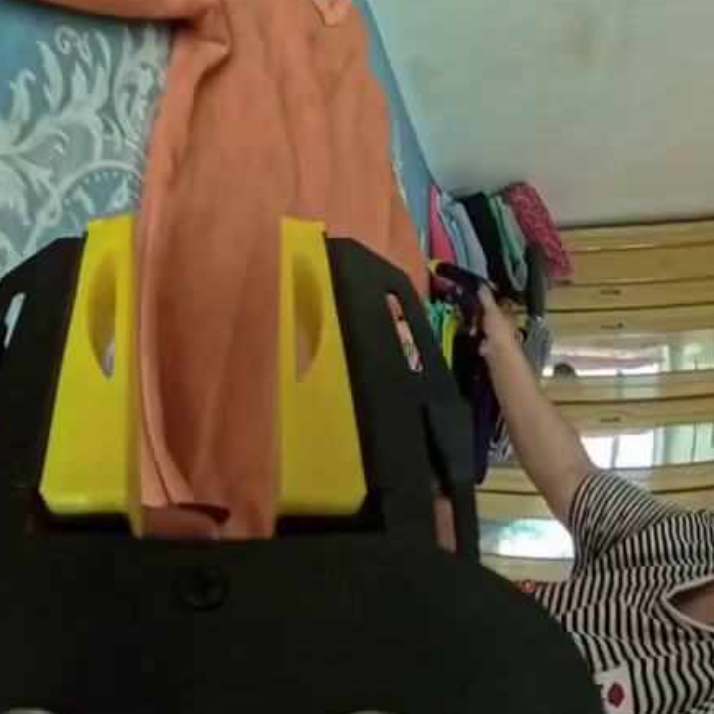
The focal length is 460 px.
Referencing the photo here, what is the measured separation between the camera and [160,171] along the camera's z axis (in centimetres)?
29.3

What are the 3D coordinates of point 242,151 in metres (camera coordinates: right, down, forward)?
(-0.107, -0.201, 0.415)

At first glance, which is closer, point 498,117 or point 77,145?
point 77,145

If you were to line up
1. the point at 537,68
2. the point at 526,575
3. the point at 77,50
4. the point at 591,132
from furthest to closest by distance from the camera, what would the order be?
the point at 526,575, the point at 591,132, the point at 537,68, the point at 77,50

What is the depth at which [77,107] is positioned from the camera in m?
0.226

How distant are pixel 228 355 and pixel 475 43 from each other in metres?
1.172

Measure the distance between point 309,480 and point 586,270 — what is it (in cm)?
253.2

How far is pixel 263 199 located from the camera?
0.467 m

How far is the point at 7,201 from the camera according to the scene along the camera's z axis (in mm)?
190

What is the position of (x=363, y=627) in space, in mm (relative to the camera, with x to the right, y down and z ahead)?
(3, 35, 56)

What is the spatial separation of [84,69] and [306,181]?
343 mm

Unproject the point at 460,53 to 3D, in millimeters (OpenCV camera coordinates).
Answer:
(351, -816, 1141)

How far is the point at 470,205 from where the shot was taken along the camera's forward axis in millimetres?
1785

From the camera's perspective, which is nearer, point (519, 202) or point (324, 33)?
point (324, 33)

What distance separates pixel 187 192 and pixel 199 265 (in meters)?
0.064

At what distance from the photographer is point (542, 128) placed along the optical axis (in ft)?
4.930

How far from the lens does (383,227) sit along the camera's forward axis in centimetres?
84.9

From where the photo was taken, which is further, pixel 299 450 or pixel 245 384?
pixel 245 384

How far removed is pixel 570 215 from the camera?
218.7cm

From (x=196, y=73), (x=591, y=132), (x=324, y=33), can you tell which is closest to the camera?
(x=196, y=73)

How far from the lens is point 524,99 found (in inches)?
52.99

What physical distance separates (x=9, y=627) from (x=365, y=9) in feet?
3.837

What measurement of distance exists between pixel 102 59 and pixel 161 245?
14.5 cm
